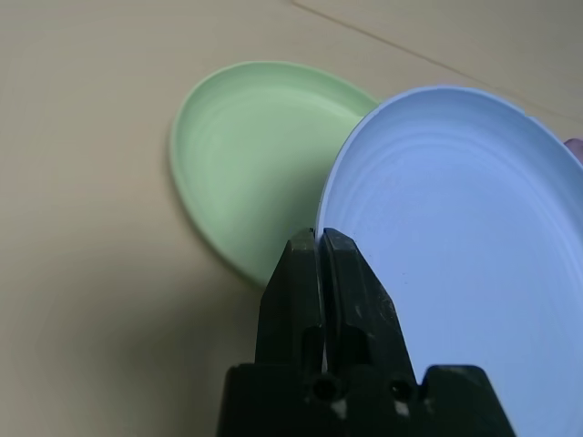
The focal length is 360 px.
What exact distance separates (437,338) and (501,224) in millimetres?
70

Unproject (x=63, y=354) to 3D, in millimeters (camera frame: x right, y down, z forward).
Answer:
(-104, 62, 162)

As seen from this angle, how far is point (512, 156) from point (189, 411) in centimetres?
20.5

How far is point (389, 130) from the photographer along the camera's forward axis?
6.37 inches

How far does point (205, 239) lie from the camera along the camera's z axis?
8.44 inches

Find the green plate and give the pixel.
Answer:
[246, 155]

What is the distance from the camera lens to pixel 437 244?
166 millimetres

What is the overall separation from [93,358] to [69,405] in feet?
0.066

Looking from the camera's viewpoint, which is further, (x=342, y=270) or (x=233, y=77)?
(x=233, y=77)

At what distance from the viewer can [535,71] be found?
537mm

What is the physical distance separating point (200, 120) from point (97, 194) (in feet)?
0.273

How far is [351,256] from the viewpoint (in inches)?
4.03

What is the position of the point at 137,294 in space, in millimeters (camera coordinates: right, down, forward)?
(-80, 40, 186)

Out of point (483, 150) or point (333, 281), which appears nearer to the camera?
point (333, 281)

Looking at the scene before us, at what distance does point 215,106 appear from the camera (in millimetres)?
258

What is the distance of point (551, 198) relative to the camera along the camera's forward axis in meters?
0.187

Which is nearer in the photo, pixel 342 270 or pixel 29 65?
pixel 342 270

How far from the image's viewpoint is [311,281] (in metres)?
0.092
